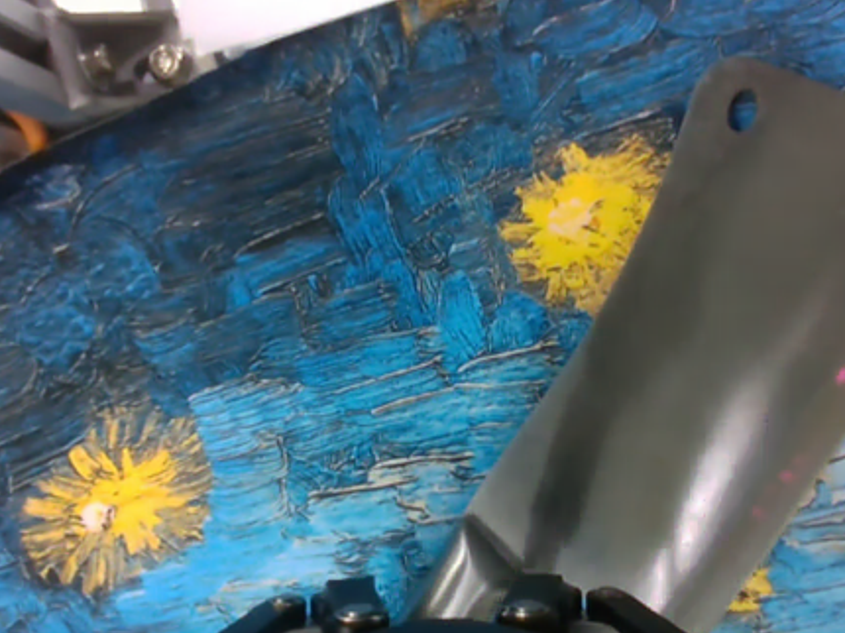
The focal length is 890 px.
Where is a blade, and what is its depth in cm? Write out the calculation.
Pixel: (643, 490)
Edges: (592, 326), (828, 455)
Span in pixels = √((828 − 592)² + (455 − 326)²) = 269 px
Actual span ≈ 7.9 cm
Depth = focal length × actual span ÷ span in pixels = 890 × 7.9 ÷ 269 = 26.1 cm
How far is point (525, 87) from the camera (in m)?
0.267
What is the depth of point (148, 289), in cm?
27.8
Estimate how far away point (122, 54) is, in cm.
25.5
